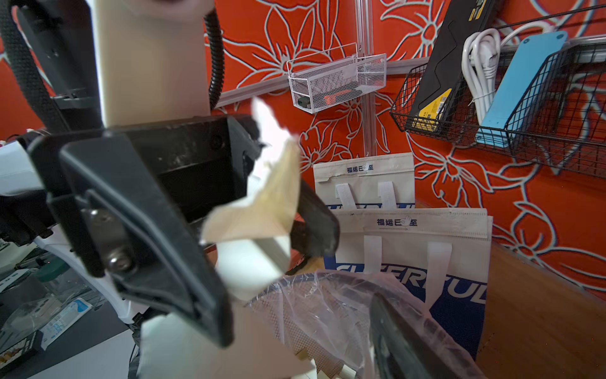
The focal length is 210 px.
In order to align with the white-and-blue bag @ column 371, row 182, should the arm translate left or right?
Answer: Right.
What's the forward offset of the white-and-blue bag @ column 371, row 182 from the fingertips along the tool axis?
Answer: 0.326 metres from the fingertips.
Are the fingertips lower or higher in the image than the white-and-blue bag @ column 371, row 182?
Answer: The fingertips are lower in the image.
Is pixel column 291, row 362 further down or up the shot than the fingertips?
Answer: In the shot, pixel column 291, row 362 appears further down.
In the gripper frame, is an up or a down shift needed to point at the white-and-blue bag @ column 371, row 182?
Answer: Move down.
